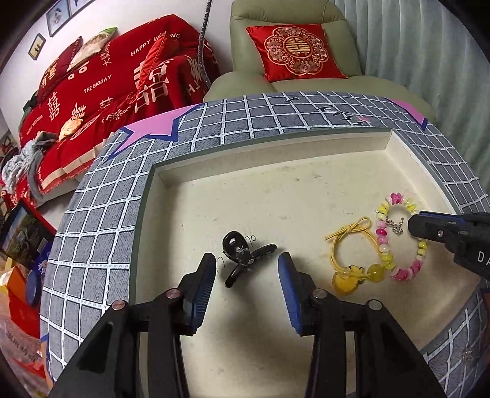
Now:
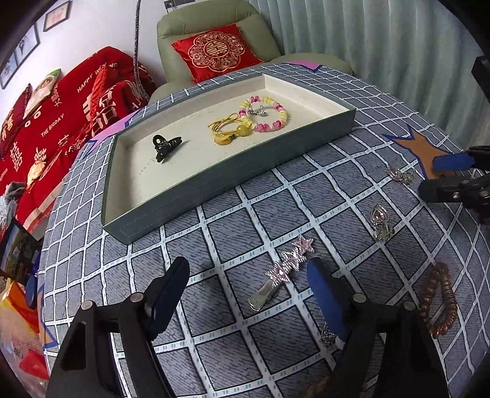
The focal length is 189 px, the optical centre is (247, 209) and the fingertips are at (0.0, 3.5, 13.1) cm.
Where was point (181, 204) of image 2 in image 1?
out of view
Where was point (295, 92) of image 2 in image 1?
[430, 191]
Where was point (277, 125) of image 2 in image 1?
[415, 270]
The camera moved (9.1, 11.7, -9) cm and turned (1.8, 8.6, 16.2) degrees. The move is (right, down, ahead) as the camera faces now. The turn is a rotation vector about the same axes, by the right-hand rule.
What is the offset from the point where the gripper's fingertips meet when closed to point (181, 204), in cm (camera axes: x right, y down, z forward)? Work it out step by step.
Same point in image 1: out of view, so can't triangulate
Depth ≈ 15.4 cm
Right of the camera ≈ -5.6 cm
Down from the camera ≈ -0.4 cm
Offset = (right, down, depth) − fingertips = (-5.6, -0.4, 15.4) − (0.0, 3.5, 13.1) = (-5.6, -3.9, 2.3) cm
Between the fingers? no
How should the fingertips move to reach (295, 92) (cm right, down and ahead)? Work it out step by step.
Same point in image 1: (430, 191)
Lens distortion: too large to triangulate
Depth ≈ 24.9 cm
Right of the camera ≈ 7.6 cm
Down from the camera ≈ -18.3 cm
Offset = (right, down, depth) − fingertips = (7.6, -18.3, 24.9) − (0.0, 3.5, 13.1) = (7.6, -21.8, 11.8) cm
Between the fingers? no
